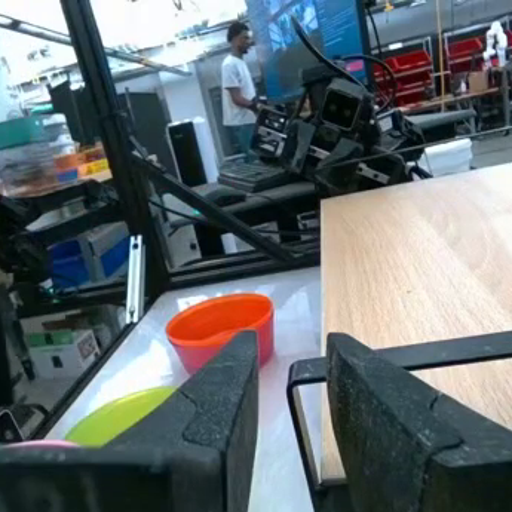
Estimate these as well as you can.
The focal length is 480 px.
Seen from the camera, the yellow-green bowl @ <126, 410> lies at a depth of 0.416 meters.
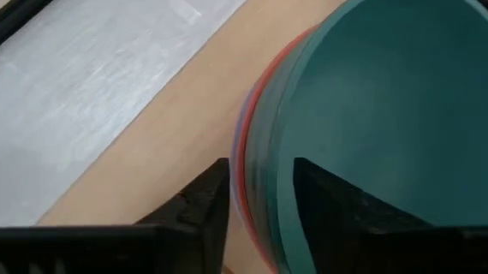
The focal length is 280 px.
Seen from the camera, the teal bowl @ <391, 114> lies at a depth of 0.184 meters.
